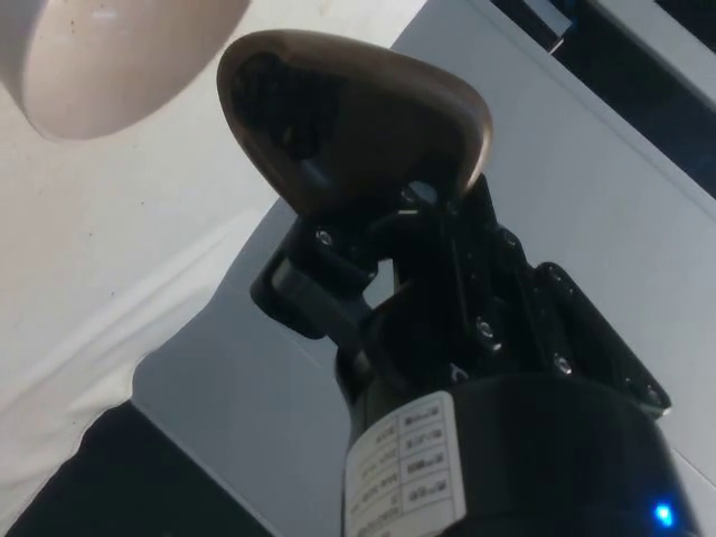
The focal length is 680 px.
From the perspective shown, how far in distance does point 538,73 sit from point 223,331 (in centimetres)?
80.8

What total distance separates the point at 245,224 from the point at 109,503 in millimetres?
794

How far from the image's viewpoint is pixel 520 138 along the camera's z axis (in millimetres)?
1273

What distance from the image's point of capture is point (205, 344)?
1446 mm

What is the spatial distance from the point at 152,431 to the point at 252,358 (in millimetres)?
258

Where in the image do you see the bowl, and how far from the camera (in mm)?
[107,55], 277 mm

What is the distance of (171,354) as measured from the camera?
4.759 feet

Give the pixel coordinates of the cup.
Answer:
(355, 121)

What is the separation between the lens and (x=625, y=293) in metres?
1.304

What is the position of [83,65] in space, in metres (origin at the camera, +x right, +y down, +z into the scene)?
(-0.108, -0.084, 0.268)

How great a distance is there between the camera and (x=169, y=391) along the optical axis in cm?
145.6

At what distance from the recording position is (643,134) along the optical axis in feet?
4.122

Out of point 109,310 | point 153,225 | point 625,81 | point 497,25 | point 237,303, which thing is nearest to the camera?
point 153,225

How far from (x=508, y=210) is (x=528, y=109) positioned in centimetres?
19.0

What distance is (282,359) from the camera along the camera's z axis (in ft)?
4.727

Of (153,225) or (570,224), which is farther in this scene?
(570,224)

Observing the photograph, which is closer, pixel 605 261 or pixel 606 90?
pixel 605 261

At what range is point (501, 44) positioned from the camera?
1242 mm

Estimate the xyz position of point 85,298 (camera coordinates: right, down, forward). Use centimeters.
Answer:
(-22.4, 1.4, 56.0)
